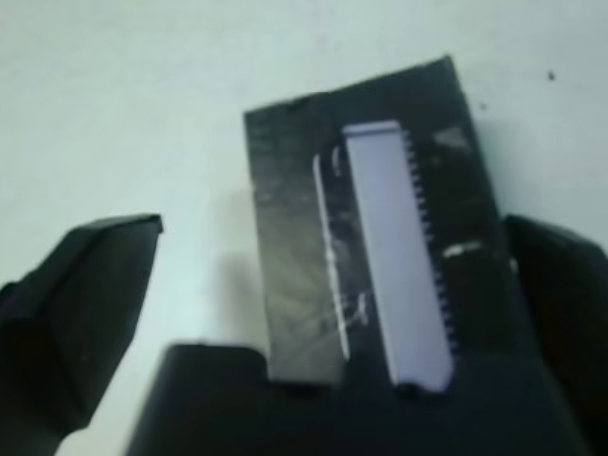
Is it more than 2.9 inches from the camera to the point at (x=579, y=162)? (Y/N)
Answer: Y
Please report the distance between the lens and the point at (x=494, y=2). [inches]
Answer: 4.7 inches
The point at (x=579, y=162) is how far from the point at (x=159, y=321)? [inches]
Answer: 4.3 inches
I want to know how far the point at (x=140, y=125) is from the camera. [inches]
Answer: 5.2 inches
Depth to the point at (x=240, y=0), please. [inches]
Answer: 5.4 inches
Roughly how far is the point at (x=140, y=125) from the point at (x=240, y=0) in the actual scene? [inches]
Answer: 1.9 inches
The point at (x=592, y=43): less than 2 inches from camera? (Y/N)
Answer: N
